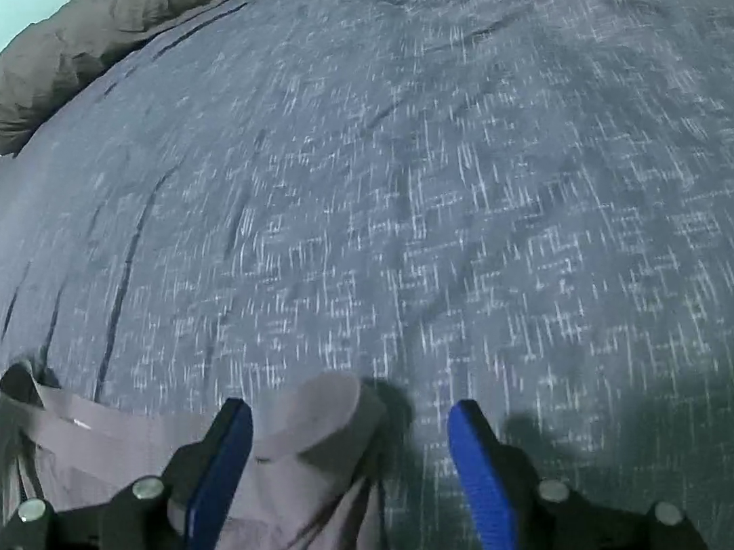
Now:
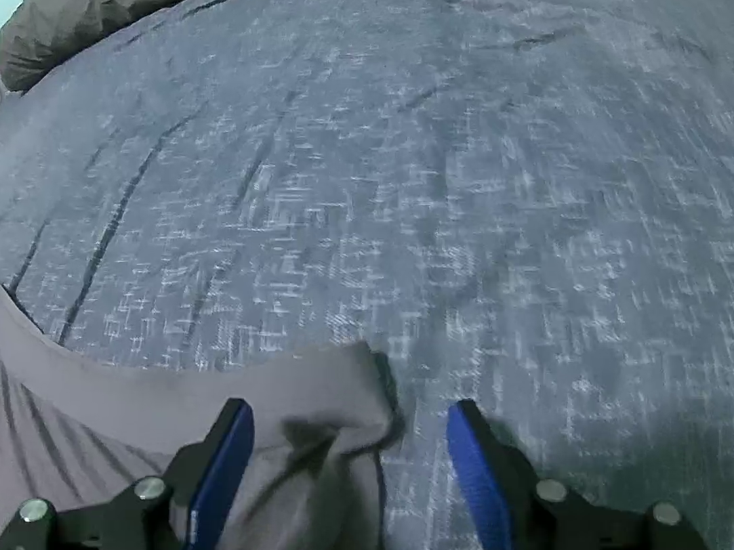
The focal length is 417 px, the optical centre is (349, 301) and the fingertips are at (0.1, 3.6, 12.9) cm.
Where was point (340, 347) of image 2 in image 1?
[332, 372]
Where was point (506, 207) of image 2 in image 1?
[466, 218]
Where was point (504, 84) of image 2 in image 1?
[457, 87]
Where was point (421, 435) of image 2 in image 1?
[409, 441]
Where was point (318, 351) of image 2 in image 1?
[315, 378]
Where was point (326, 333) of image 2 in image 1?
[319, 362]
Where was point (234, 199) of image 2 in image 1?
[225, 248]
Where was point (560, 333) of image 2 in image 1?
[525, 333]
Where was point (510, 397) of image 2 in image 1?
[484, 398]
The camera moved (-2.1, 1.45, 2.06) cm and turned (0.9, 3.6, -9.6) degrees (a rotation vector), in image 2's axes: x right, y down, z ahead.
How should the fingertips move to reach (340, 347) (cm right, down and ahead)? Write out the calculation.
In image 1: (332, 372)
Lens distortion: small
Corrected for the turn = (332, 372) rotated by (-0.9, -3.6, 9.6) degrees = (293, 373)
Disparity in x = 293 - 340 = -47 px
Pixels from centre = 293 - 349 = -56 px
Depth = (focal length * move right - pixels from centre * move ahead) / disparity = (417 * (-2.1) - (-56) * 2.06) / (-47) = (-875.7 - (-115.36)) / (-47) = -760.34 / (-47) = 16.2 cm
Right of the camera = (x - centre x) * depth / focal length = (340 - 349) * 16.2 / 417 = -0.3 cm
Down from the camera = (y - centre y) * depth / focal length = (347 - 301) * 16.2 / 417 = 1.8 cm
From the fingertips = (right, down, depth) - fingertips = (-0.3, 1.8, 16.2) - (0.1, 3.6, 12.9) = (-0.4, -1.8, 3.3) cm
If I closed now, would that point be between the fingertips? no
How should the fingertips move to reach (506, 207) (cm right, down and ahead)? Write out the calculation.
In image 1: (466, 218)
Lens distortion: too large to triangulate
Estimated depth ~ 17.4 cm
Right of the camera ~ 7.0 cm
Down from the camera ~ -4.2 cm
From the fingertips = (right, down, depth) - fingertips = (7.0, -4.2, 17.4) - (0.1, 3.6, 12.9) = (6.9, -7.8, 4.5) cm
If I closed now, would that point be between the fingertips? no
